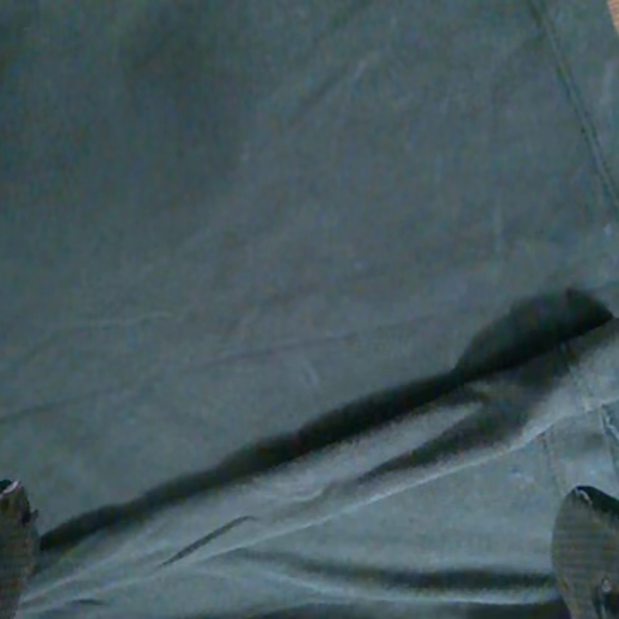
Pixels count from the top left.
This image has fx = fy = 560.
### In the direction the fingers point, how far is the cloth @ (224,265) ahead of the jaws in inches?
Approx. 6.7 inches.

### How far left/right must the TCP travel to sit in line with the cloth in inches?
From here, 1.3 inches left.

